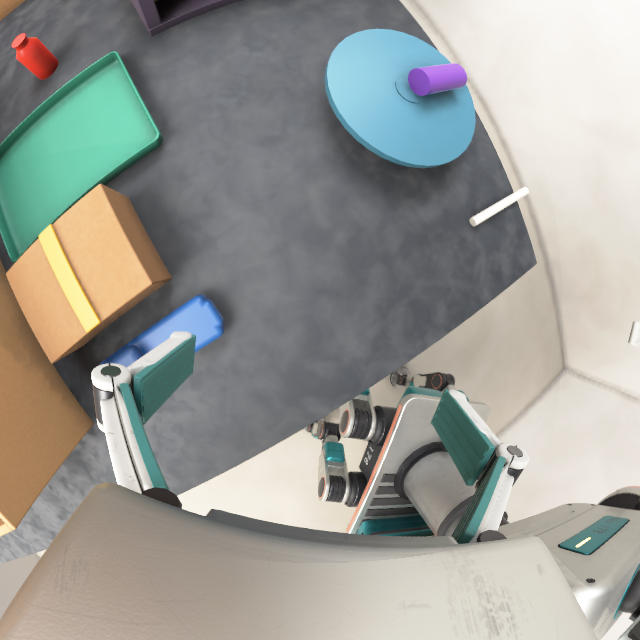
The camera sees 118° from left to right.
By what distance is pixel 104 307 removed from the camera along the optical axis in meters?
0.253

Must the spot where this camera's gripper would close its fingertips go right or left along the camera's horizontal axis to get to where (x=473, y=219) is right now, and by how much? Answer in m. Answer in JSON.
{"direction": "right", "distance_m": 0.224}

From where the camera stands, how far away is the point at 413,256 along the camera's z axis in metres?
0.399

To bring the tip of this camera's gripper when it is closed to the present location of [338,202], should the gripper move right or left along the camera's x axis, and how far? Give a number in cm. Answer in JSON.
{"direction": "right", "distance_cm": 2.3}

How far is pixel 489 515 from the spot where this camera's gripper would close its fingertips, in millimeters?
112

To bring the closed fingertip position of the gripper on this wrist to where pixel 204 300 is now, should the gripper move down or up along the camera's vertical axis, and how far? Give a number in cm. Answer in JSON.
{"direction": "up", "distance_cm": 5.7}

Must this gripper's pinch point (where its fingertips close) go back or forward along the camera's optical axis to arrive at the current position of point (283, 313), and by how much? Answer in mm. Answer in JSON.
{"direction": "forward", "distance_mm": 206}

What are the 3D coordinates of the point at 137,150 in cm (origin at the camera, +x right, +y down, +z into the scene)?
(-22.3, -20.7, 29.3)

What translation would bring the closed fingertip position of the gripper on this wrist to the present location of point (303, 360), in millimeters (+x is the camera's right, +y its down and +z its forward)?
(-21, 16, 223)

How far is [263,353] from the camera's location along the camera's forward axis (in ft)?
1.242

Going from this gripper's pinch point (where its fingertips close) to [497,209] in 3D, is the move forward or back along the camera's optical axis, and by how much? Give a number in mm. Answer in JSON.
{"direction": "forward", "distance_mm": 233}

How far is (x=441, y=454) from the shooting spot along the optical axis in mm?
684

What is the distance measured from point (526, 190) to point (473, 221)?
14.4cm

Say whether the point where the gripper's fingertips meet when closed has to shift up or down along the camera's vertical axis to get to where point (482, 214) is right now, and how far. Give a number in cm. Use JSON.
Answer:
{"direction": "up", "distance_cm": 19.2}

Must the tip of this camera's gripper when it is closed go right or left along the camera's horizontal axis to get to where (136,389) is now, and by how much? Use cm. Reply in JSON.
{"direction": "left", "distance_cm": 7.3}

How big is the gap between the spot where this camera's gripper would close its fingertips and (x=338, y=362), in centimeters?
23.6

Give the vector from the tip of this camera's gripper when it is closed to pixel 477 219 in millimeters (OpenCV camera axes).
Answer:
(230, -182, 227)

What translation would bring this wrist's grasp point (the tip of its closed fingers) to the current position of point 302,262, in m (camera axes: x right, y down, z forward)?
(-0.021, -0.105, 0.199)
